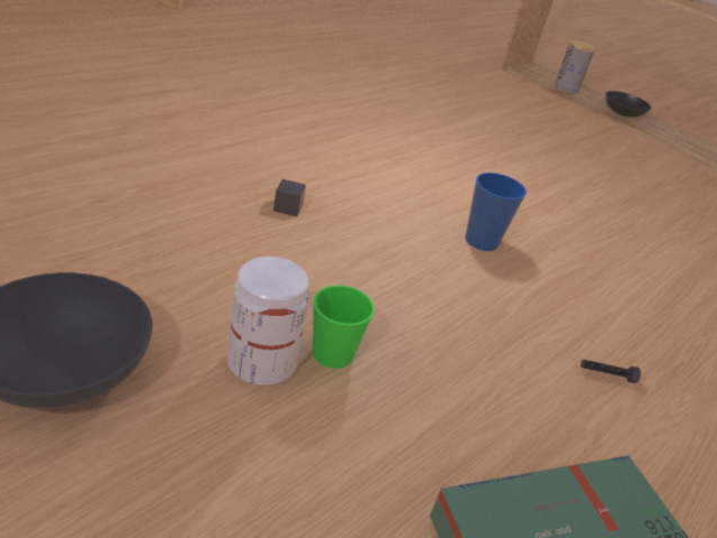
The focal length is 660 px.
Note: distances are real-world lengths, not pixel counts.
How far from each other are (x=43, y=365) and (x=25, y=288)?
0.283 ft

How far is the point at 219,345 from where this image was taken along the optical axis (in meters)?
0.76

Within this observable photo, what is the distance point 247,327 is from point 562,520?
13.79 inches

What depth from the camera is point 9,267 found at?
79.8 centimetres

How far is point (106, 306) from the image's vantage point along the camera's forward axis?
28.73 inches

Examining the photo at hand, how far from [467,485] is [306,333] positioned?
0.28m

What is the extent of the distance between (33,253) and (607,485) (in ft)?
2.32

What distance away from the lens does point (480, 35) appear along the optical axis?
2030 mm

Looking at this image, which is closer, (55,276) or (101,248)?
(55,276)

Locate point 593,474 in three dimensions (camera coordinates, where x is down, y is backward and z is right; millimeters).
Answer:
(202, -643, 231)

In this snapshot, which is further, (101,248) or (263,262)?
(101,248)

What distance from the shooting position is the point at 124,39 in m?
1.45

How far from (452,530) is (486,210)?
0.52 metres

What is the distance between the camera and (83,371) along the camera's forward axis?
0.69 metres

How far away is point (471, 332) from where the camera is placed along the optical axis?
2.812ft

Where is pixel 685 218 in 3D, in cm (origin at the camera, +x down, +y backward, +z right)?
(-9.8, -125.6, 63.0)

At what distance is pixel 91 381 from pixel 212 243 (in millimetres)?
285

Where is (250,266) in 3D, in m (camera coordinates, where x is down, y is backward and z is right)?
(-0.003, -0.680, -0.110)

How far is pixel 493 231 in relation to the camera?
997 mm

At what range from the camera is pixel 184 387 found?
2.289 ft
